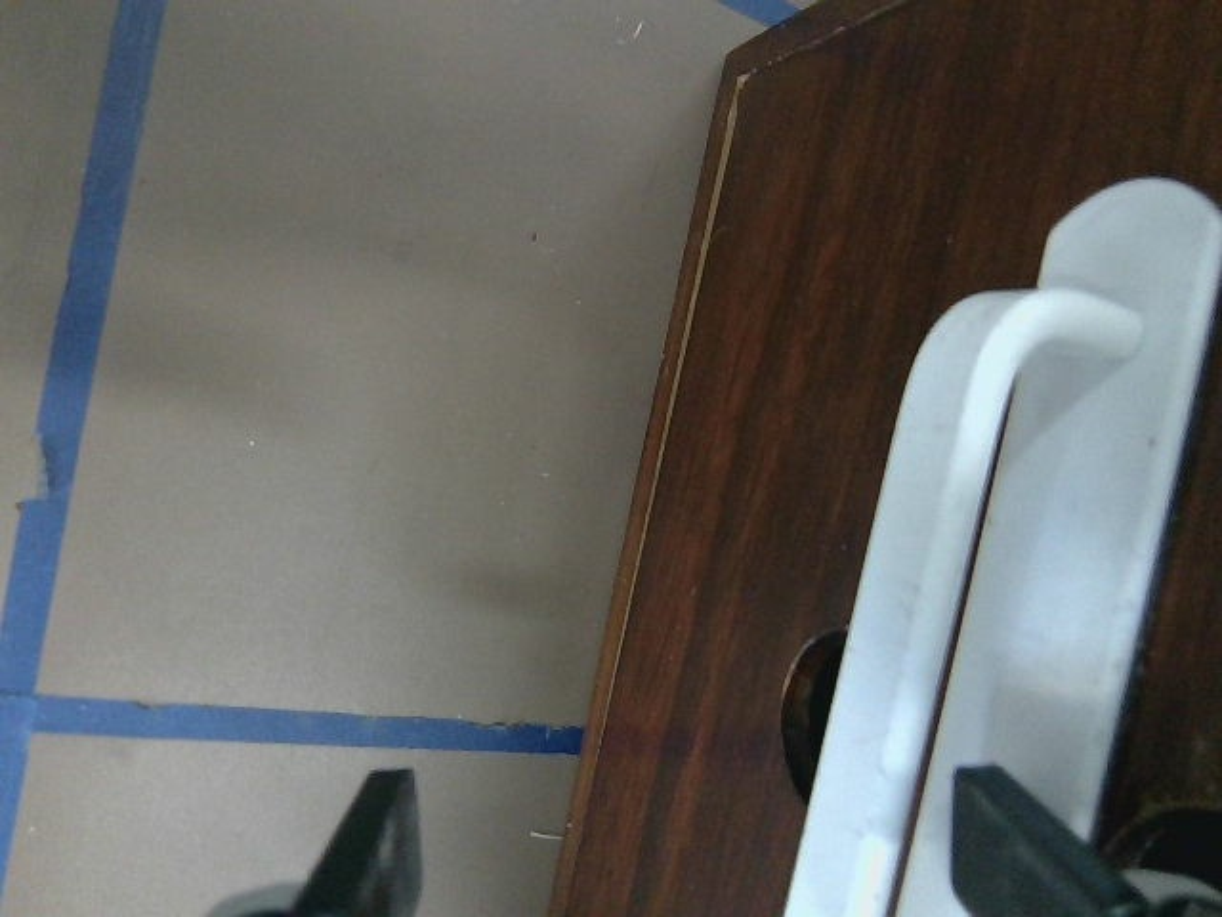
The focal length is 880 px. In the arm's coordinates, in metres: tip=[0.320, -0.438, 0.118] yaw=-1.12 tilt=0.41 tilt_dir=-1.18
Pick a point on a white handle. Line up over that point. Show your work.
White handle: at (1131, 258)
Going straight down, the gripper lands at: (681, 785)
Gap right in the picture ≈ 0.055 m
Gap up in the picture ≈ 0.090 m
Picture right, in the arm's axes = (cos(yaw), sin(yaw)) = (cos(-1.12), sin(-1.12)) = (0.436, -0.900)
Picture up, in the arm's axes = (-sin(yaw), cos(yaw)) = (0.900, 0.436)
Move = gap right * picture right + gap up * picture up = 0.055 * (0.436, -0.900) + 0.090 * (0.900, 0.436) = (0.105, -0.010) m
Target = tip + move = (0.320, -0.438) + (0.105, -0.010) = (0.425, -0.448) m
Distance to move = sqrt(0.105^2 + (-0.010)^2) = 0.105 m
Lined up before the move (within 0.02 m)? 0.105 >= 0.02, so no
